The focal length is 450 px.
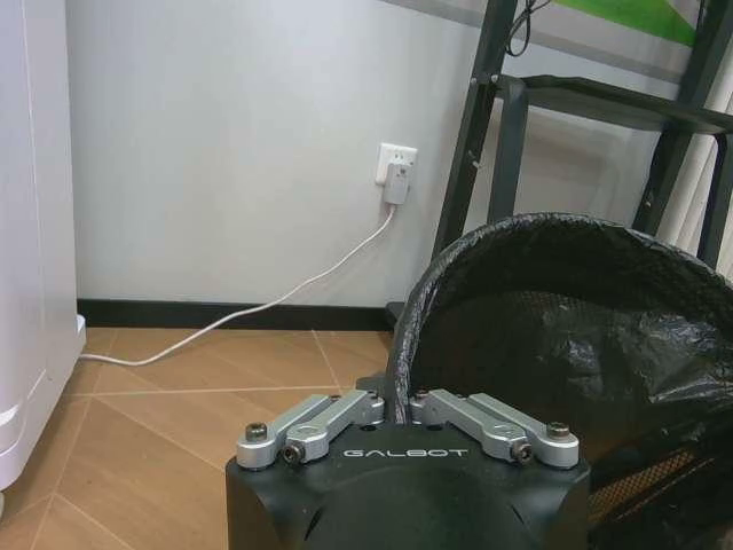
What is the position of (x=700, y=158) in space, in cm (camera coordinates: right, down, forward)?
(79.0, -29.3, 106.5)

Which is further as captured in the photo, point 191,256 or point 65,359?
point 191,256

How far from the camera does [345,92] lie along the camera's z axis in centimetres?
88.6

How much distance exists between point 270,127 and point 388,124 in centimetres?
24.3

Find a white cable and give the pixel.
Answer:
(389, 215)

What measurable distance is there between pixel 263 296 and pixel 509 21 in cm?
71.8

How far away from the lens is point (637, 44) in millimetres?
1054

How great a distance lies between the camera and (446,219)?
0.923 meters

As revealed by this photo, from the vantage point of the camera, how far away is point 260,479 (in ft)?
0.420

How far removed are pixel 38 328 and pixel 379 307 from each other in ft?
2.316

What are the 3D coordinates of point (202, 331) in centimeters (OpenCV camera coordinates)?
(-33.5, 10.1, 90.4)

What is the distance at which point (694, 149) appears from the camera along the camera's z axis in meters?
1.063

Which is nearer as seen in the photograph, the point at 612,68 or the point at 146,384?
the point at 146,384

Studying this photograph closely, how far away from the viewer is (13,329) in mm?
431

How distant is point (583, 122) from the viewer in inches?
42.71

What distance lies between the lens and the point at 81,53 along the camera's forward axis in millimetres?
731

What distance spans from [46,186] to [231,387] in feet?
1.385

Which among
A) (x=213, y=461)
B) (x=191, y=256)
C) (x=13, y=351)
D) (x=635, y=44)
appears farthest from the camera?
(x=635, y=44)
